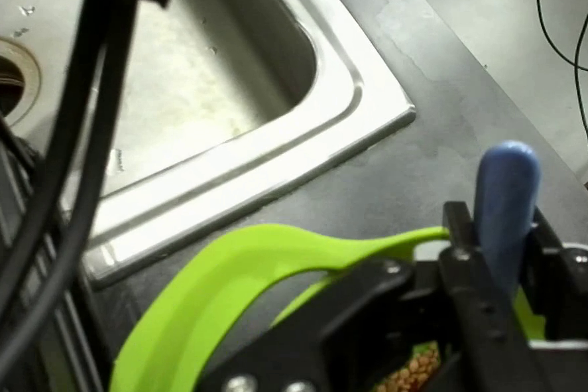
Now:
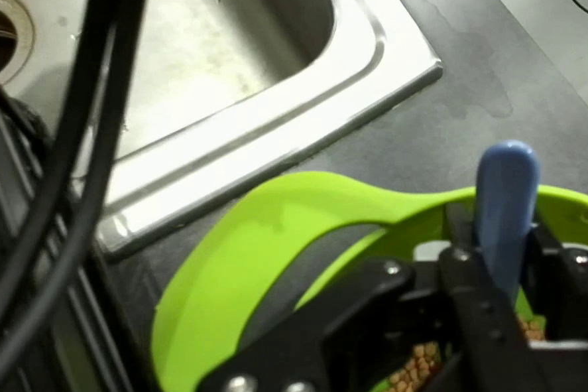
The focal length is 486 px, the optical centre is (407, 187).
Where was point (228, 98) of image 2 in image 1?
[217, 139]
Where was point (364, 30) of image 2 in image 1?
[344, 77]
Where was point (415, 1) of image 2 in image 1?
[392, 53]
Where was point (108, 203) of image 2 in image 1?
[96, 233]
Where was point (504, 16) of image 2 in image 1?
[473, 66]
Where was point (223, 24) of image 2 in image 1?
[218, 74]
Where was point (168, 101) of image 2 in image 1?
[163, 143]
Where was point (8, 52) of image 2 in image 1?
[15, 98]
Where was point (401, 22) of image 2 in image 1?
[378, 71]
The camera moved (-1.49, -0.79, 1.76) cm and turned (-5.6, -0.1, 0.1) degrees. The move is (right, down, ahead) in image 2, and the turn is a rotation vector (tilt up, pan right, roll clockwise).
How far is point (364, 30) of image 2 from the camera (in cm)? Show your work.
In image 1: (344, 77)
Lens distortion: small
With the camera's turn undone = (344, 77) rotated by (5.6, 0.1, -0.1) degrees = (343, 26)
Parallax in x = 343 - 364 = -21 px
Pixels from centre = 343 - 407 = -64 px
Depth = (focal length * move right - pixels from centre * move ahead) / parallax = (486 * (-1.49) - (-64) * 1.76) / (-21) = (-724.14 - (-112.64)) / (-21) = -611.5 / (-21) = 29.1 cm
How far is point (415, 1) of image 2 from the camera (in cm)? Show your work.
In image 1: (392, 53)
Lens distortion: small
With the camera's turn undone = (392, 53) rotated by (5.6, 0.1, -0.1) degrees = (392, 0)
Parallax in x = 392 - 415 = -23 px
Pixels from centre = 392 - 407 = -15 px
Depth = (focal length * move right - pixels from centre * move ahead) / parallax = (486 * (-1.49) - (-15) * 1.76) / (-23) = (-724.14 - (-26.4)) / (-23) = -697.74 / (-23) = 30.3 cm
